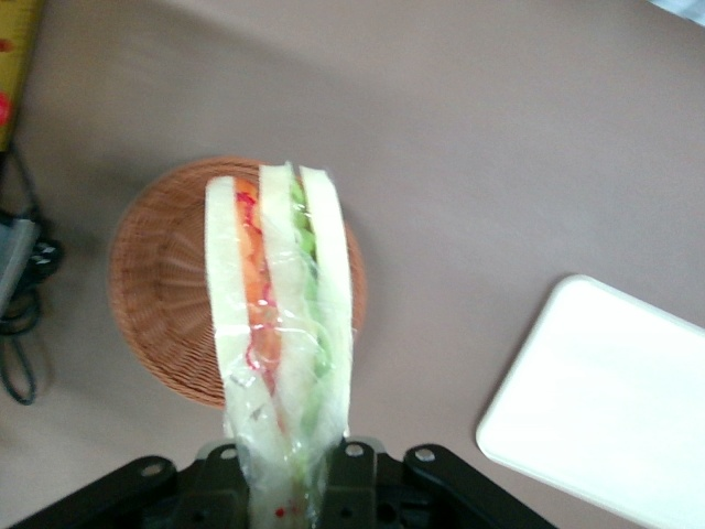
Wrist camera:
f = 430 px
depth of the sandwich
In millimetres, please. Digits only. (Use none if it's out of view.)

127

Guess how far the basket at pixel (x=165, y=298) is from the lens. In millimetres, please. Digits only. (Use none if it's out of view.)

532

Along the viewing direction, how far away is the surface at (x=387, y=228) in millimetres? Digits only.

522

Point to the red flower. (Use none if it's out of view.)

none

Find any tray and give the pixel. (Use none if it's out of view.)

(x=606, y=408)

